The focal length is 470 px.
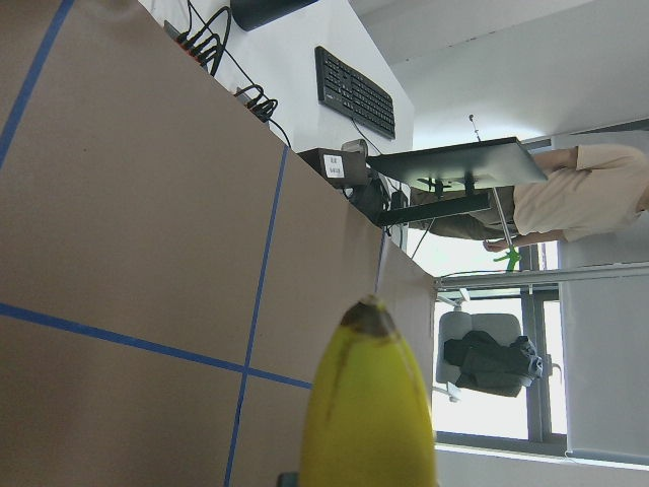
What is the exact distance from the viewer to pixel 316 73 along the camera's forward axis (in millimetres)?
1171

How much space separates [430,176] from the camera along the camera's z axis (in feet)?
3.830

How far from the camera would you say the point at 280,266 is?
2.622ft

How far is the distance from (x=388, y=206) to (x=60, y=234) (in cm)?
100.3

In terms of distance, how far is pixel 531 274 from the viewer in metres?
1.306

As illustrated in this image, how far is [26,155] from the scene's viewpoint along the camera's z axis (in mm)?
466

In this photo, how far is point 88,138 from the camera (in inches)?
20.66

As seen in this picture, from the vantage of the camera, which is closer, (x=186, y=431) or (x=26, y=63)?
(x=26, y=63)

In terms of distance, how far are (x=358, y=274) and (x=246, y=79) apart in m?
0.465

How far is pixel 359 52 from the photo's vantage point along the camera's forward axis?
55.28 inches

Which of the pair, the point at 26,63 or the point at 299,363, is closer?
the point at 26,63

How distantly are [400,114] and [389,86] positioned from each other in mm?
105

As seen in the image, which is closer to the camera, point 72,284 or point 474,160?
point 72,284

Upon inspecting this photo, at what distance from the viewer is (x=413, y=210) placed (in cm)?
126.5

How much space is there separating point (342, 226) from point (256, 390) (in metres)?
0.406

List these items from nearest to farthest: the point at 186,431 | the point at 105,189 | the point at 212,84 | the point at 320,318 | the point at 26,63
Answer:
the point at 26,63 → the point at 105,189 → the point at 186,431 → the point at 212,84 → the point at 320,318

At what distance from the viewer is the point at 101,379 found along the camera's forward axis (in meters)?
0.512

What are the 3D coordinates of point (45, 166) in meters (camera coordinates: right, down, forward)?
(-0.286, -0.080, 0.481)

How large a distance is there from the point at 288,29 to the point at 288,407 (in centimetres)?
81.9

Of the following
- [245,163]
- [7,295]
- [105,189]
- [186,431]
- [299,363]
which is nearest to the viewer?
[7,295]

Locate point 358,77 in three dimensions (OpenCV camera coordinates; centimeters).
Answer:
(9.7, -48.1, 134.8)

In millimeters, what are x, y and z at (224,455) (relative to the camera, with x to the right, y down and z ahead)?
(-138, 290, 651)

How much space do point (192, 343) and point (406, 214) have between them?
2.597 ft
